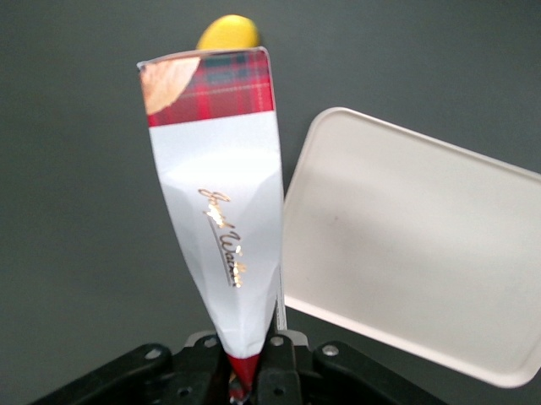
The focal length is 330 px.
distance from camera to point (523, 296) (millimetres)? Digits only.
422
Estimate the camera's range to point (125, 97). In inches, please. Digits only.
16
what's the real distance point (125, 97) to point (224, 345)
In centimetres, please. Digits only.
40
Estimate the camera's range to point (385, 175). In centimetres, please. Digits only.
41
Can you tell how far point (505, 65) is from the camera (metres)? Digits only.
0.37
